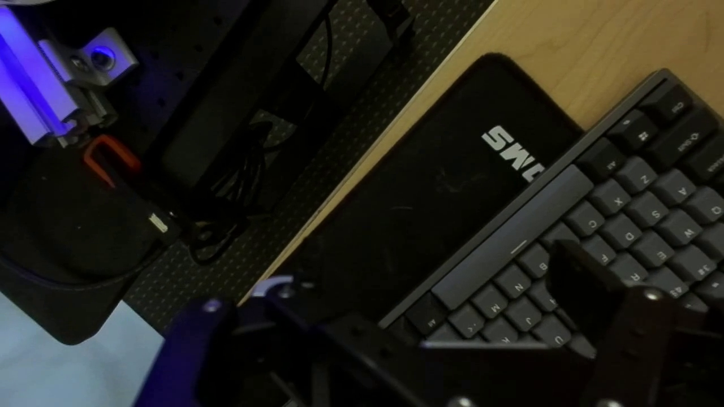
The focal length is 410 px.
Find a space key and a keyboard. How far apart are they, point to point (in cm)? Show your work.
Space key: pixel (569, 187), depth: about 25.3 cm
Keyboard: pixel (626, 198), depth: about 24.7 cm
Offset across the image: about 3.2 cm
Depth offset = 25.3 - 24.7 = 0.6 cm
Distance = sqrt(offset across the image^2 + depth offset^2) = sqrt(3.2^2 + 0.6^2) = 3.3 cm
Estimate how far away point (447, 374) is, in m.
0.08
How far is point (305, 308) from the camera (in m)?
0.11
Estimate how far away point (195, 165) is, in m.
0.34
